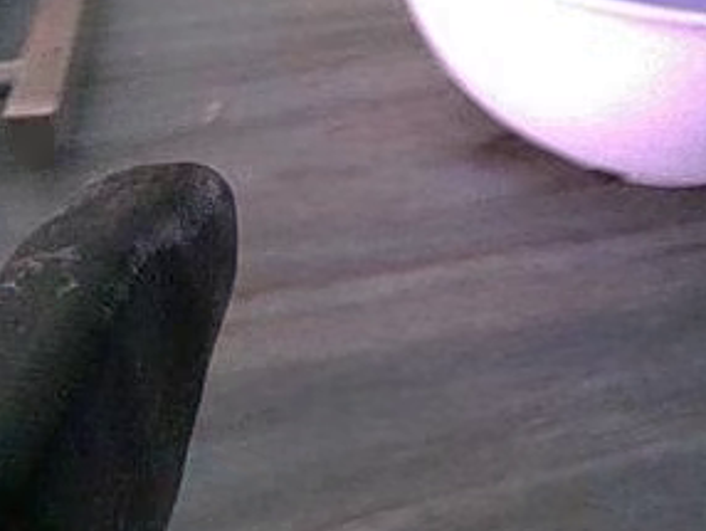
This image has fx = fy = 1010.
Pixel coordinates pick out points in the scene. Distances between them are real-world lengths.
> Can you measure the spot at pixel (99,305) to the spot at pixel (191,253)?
0.020 meters
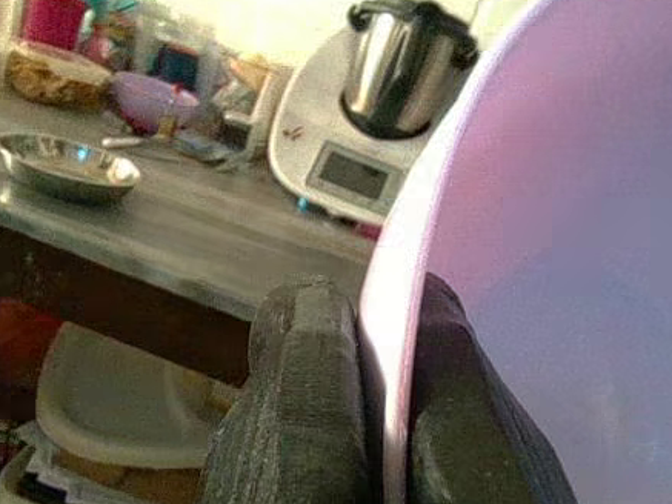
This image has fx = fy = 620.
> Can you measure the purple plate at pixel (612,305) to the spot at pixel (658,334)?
0.013 meters
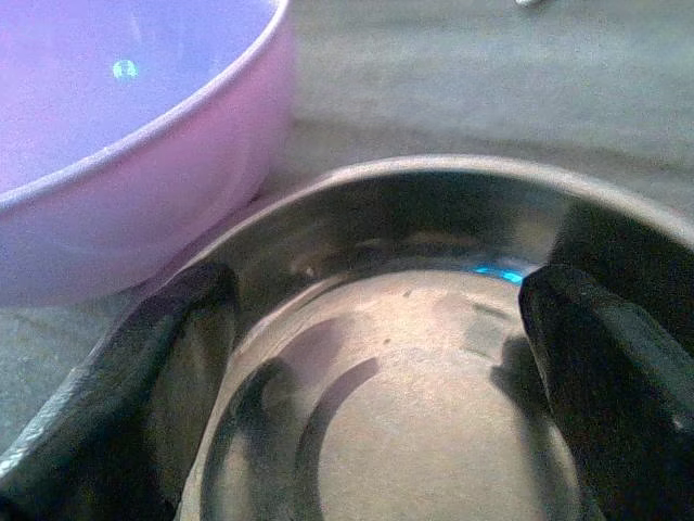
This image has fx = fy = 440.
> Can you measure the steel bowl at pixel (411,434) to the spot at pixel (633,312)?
0.052 meters
